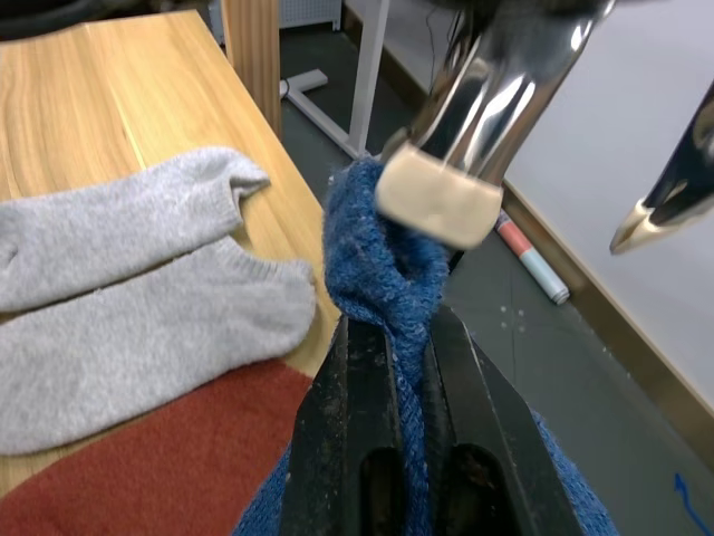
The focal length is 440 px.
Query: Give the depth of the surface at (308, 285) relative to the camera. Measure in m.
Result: The z-distance from the camera to the surface at (308, 285) is 0.260 m.
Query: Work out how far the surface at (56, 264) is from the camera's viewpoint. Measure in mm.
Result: Measured from the camera, the surface at (56, 264) is 240 mm away.
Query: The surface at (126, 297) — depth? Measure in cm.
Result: The camera is separated from the surface at (126, 297) by 23.9 cm.
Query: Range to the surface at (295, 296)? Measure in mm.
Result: The camera sees the surface at (295, 296) at a depth of 254 mm.
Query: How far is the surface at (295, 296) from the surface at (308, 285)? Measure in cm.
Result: Taking depth into account, the surface at (295, 296) and the surface at (308, 285) are 1.1 cm apart.
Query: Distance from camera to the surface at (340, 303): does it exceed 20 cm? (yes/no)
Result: no
